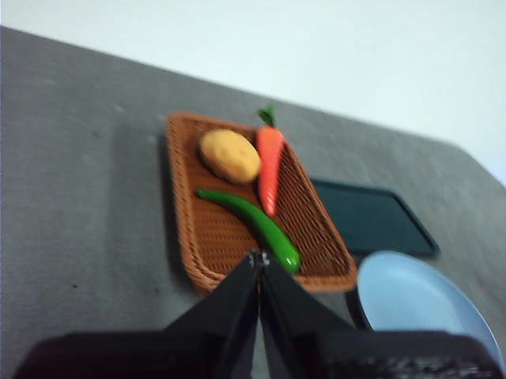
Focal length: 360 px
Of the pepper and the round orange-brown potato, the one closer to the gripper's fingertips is the pepper.
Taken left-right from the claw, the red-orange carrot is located 0.5 inches right.
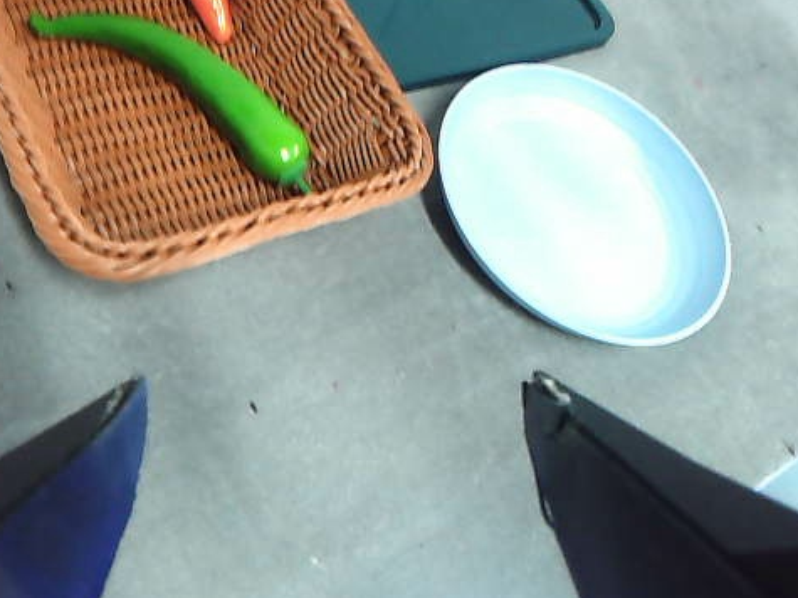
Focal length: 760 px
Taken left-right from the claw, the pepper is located 3.2 inches left.
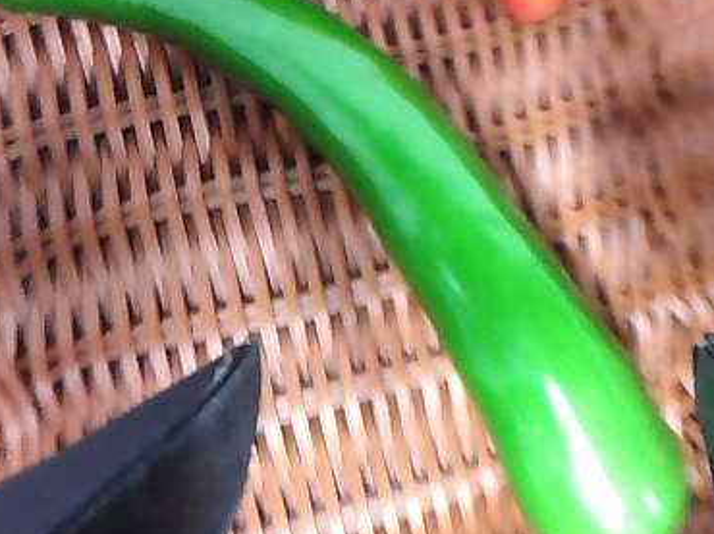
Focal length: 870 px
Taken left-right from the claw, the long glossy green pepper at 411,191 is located 0.5 inches left.
